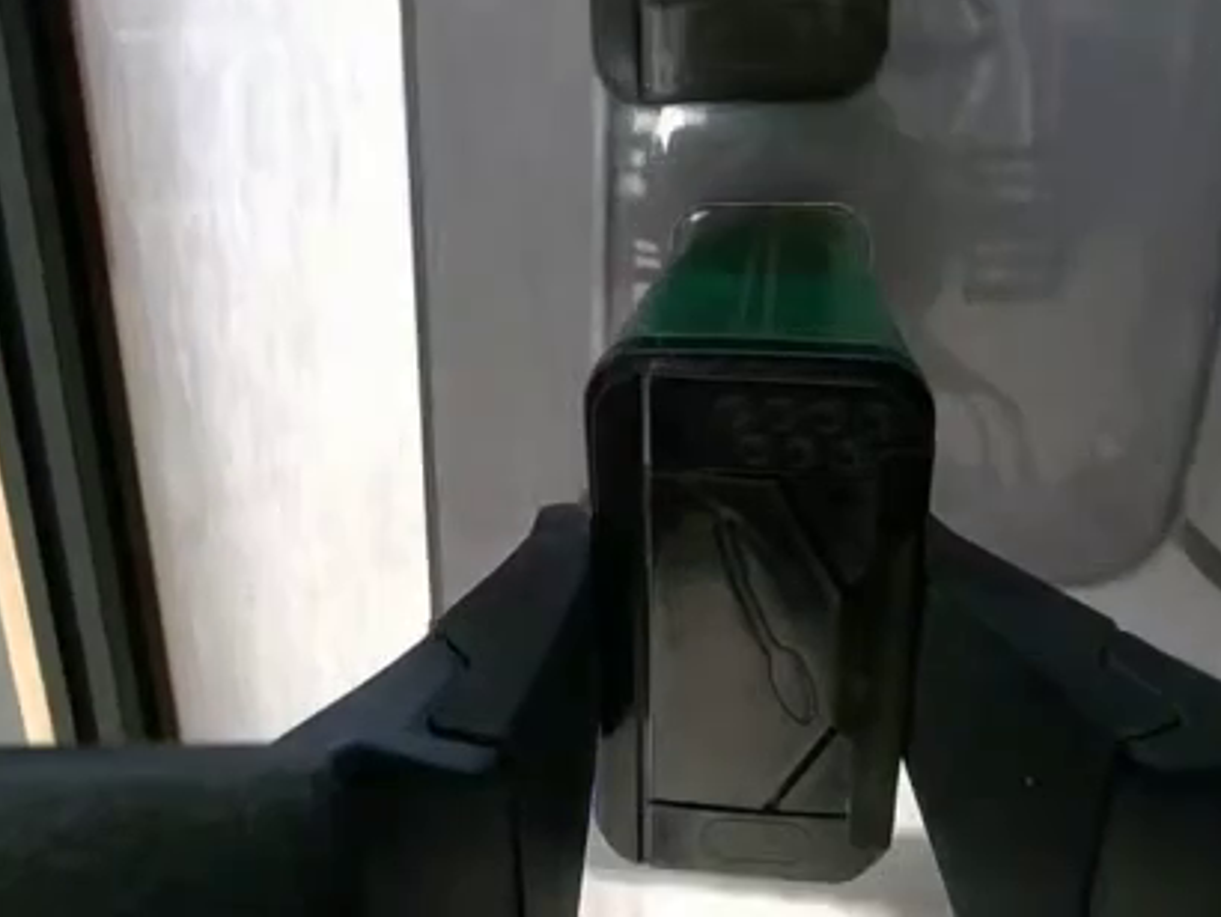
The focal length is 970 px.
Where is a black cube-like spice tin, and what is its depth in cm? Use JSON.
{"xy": [757, 602], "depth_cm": 8.4}
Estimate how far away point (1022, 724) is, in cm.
7.0
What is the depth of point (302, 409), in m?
0.201
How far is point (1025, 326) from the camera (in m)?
0.177
